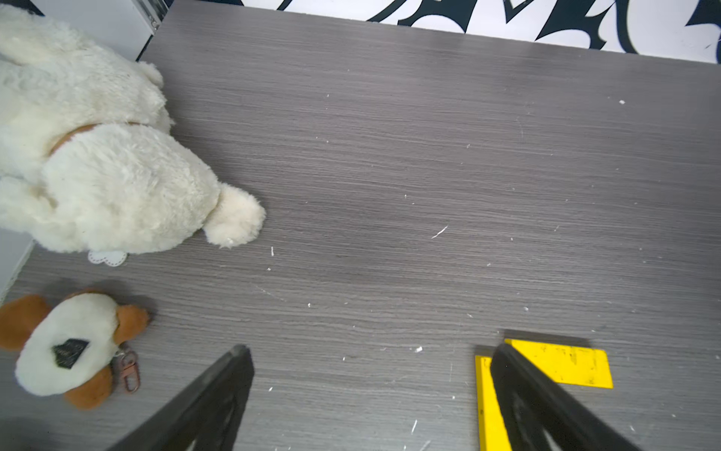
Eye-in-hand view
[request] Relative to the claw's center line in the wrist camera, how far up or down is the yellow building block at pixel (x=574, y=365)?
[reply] Down by 13.1 centimetres
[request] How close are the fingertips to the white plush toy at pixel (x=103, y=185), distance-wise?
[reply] 22.9 centimetres
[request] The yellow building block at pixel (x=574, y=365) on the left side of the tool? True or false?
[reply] False
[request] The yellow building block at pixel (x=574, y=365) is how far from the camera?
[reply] 23.3 centimetres
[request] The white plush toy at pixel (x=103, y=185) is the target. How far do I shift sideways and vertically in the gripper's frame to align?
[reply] Left by 19.6 centimetres, up by 2.3 centimetres
